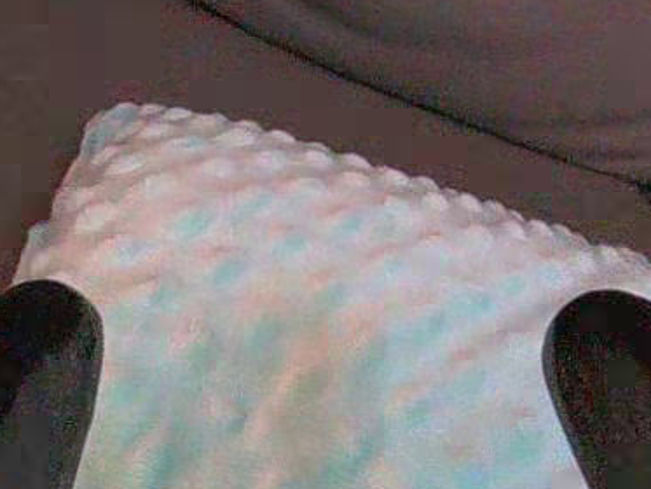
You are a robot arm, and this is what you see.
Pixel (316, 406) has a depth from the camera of 18.2 cm.
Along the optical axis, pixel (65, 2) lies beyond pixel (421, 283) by 12.2 cm.
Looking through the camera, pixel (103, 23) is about 34.7 cm away.
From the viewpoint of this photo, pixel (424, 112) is 44.2 cm away.
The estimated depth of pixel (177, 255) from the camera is 20.0 cm.
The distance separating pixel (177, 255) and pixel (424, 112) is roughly 27.6 cm.
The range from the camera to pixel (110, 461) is 16.2 cm.
